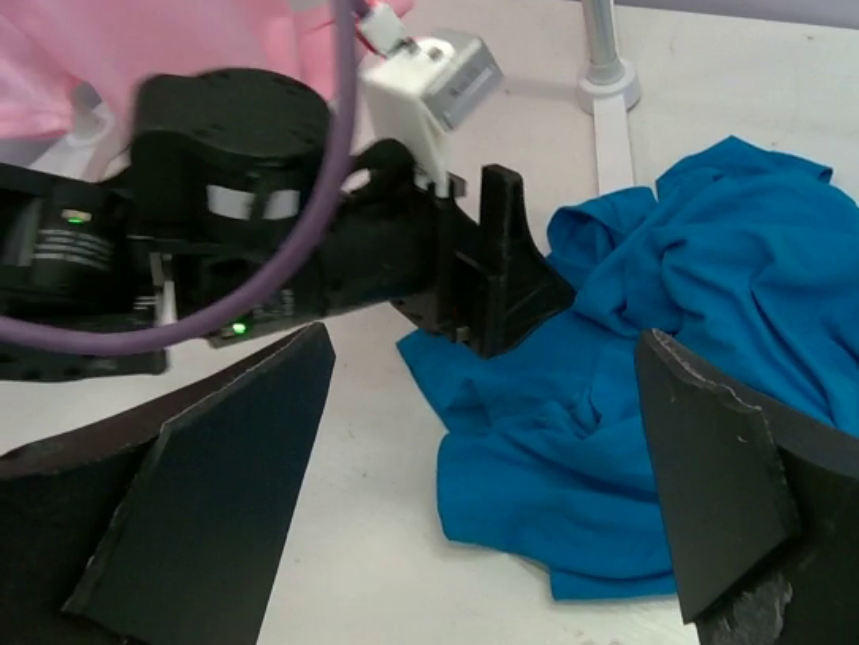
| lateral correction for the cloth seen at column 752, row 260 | right |
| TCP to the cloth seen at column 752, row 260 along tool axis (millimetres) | 167 |
